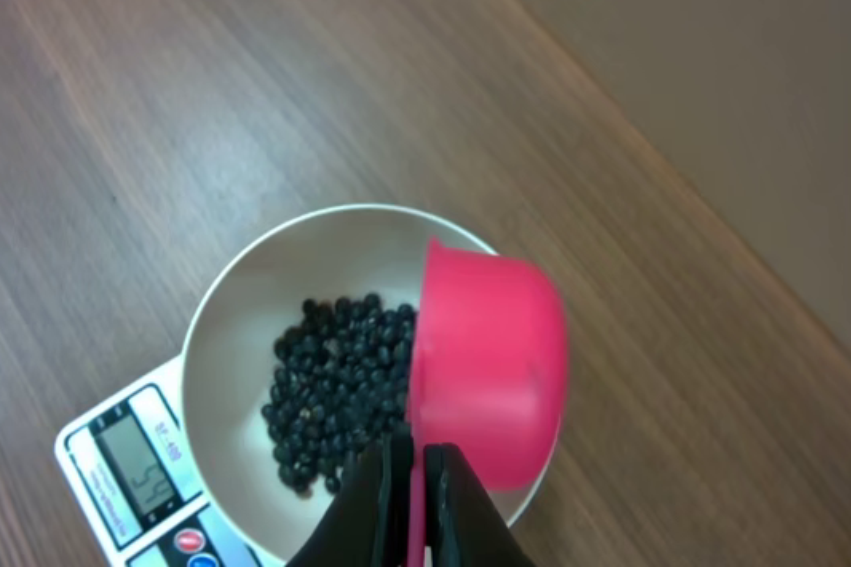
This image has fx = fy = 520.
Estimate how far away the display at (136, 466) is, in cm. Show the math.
Actual size ≈ 5.1 cm
Edges: (113, 425), (159, 505)
Apparent size = √((159 − 113)² + (505 − 425)²) = 92 px
Distance = focal length × actual size ÷ apparent size = 520 × 5.1 ÷ 92 = 28.8 cm
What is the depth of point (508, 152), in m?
0.413
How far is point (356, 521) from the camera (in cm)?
6.5
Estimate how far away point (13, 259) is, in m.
0.325
